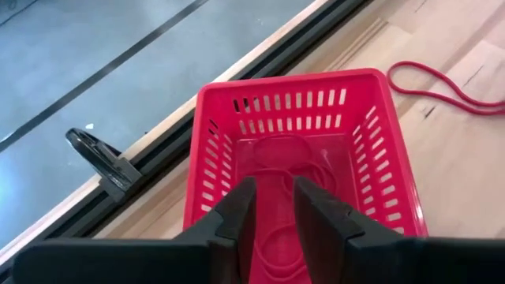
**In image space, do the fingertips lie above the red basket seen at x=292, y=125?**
No.

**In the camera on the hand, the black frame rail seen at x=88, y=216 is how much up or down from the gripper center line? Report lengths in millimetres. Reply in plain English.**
Offset is 56 mm down.

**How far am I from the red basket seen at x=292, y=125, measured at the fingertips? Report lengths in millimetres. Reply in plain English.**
Roughly 86 mm.

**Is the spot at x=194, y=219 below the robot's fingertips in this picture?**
Yes.

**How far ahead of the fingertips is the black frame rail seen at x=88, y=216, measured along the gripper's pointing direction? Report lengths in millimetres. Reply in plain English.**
About 57 mm along the axis.

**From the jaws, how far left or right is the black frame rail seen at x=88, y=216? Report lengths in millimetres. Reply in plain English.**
That's 130 mm to the left.

